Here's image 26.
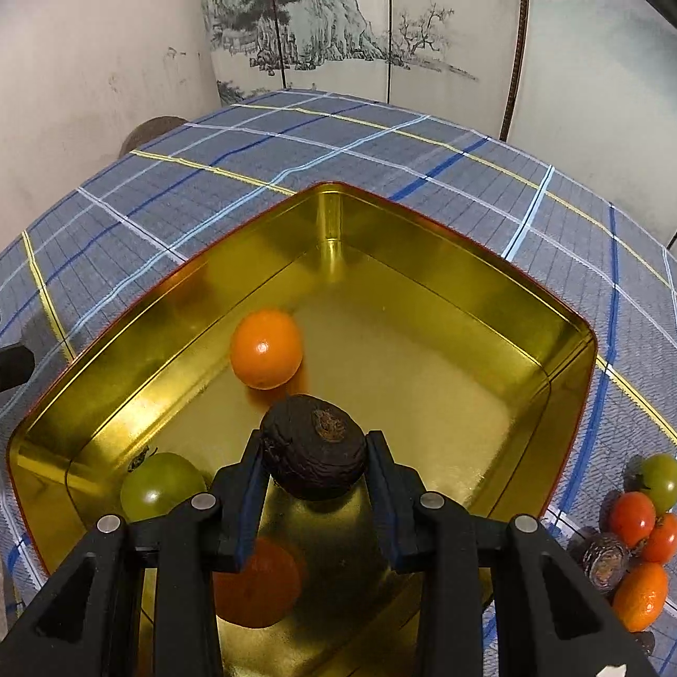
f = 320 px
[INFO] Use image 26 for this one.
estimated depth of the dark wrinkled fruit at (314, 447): 10.1cm
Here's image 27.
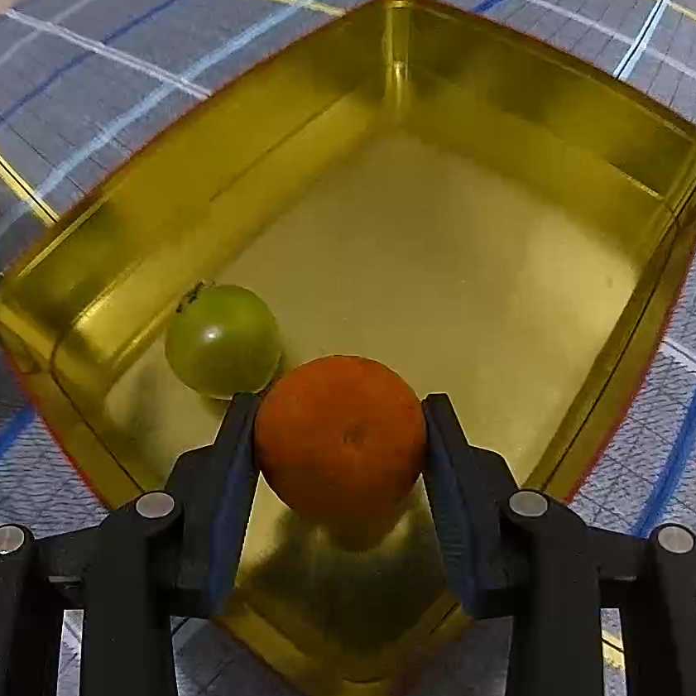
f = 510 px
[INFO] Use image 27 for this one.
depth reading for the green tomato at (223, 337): 15.1cm
